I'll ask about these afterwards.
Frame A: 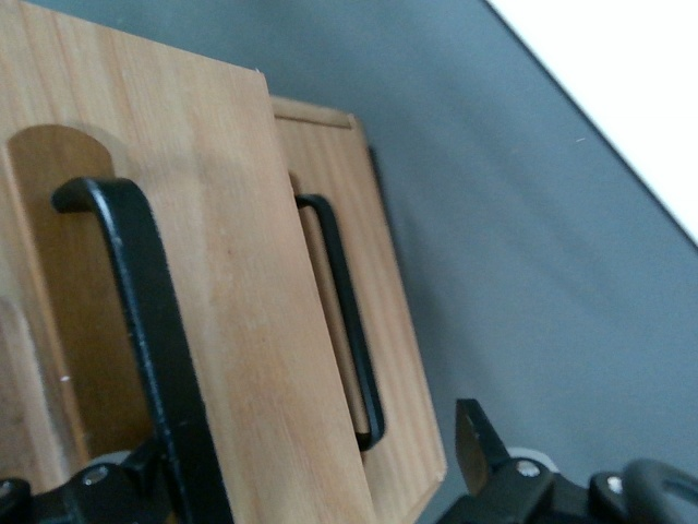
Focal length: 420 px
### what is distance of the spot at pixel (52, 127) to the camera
approximately 13.2 cm

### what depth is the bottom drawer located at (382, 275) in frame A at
approximately 35.6 cm

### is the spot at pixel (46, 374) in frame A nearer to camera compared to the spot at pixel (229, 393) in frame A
yes

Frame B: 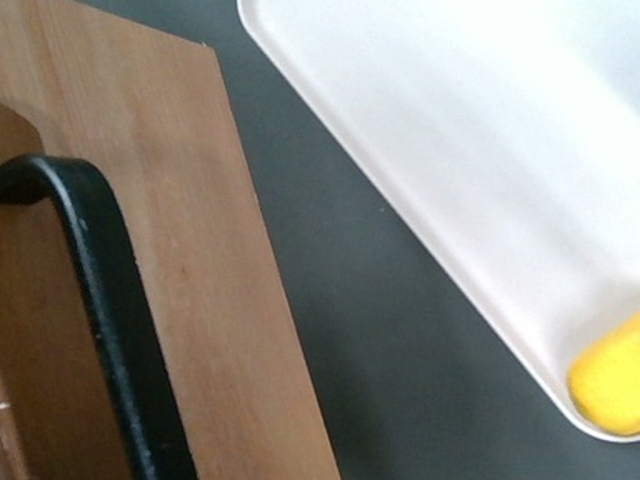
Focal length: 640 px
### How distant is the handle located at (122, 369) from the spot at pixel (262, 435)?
approximately 8.8 cm

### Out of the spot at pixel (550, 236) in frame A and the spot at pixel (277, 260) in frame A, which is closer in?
the spot at pixel (277, 260) in frame A

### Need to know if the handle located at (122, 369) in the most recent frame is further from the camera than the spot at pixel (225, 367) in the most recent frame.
no

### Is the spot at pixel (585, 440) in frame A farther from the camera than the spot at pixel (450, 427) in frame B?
no

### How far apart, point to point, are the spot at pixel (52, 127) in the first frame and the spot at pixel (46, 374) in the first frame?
approximately 7.7 cm

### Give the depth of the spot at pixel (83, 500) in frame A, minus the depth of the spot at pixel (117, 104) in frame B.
-13.5 cm

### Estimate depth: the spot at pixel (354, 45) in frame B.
approximately 42.1 cm

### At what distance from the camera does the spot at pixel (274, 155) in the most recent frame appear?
approximately 46.1 cm

